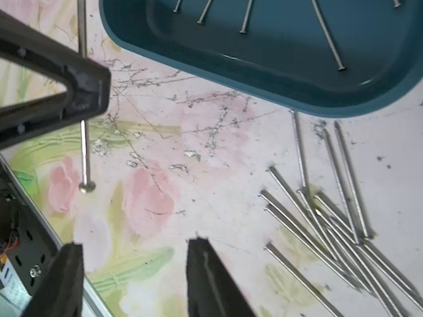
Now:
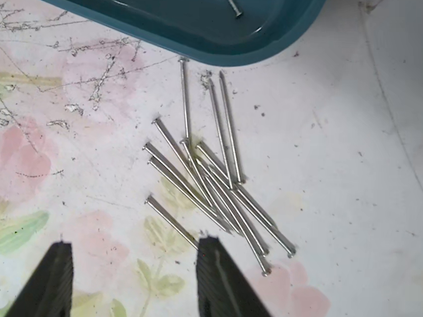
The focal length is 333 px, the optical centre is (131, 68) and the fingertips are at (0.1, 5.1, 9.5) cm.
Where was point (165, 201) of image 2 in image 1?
[285, 250]
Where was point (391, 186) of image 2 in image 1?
out of view
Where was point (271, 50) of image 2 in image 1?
[385, 100]
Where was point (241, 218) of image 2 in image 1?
[372, 277]
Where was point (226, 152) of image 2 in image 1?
[349, 204]
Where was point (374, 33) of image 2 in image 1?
out of view
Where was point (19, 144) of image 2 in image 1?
[146, 184]
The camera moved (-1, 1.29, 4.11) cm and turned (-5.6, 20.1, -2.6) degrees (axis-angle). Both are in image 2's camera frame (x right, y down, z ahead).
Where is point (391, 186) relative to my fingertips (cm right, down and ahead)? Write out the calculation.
In image 1: out of view, so can't triangulate
Depth ≈ 21.0 cm
Right of the camera ≈ 16.4 cm
Down from the camera ≈ 6.9 cm
Offset = (right, down, depth) - fingertips = (16.4, 6.9, 21.0) - (0.1, 5.1, 9.5) = (16.3, 1.8, 11.5) cm
Between the fingers? no
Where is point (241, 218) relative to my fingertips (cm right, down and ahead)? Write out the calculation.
In image 1: (372, 277)
Lens distortion: small
With the camera's turn undone = (372, 277) rotated by (5.6, -20.1, 2.6) degrees = (212, 213)
Shift in x = 212 - 241 = -29 px
Pixels from centre = 212 - 131 = 81 px
Depth = (focal length × move right - pixels from centre × move ahead) / shift = (333 × (-1) - 81 × 4.11) / (-29) = (-333 - 332.91) / (-29) = -665.91 / (-29) = 23.0 cm
Right of the camera ≈ 7.6 cm
Down from the camera ≈ 9.6 cm
Offset = (right, down, depth) - fingertips = (7.6, 9.6, 23.0) - (0.1, 5.1, 9.5) = (7.5, 4.5, 13.5) cm
Between the fingers? no
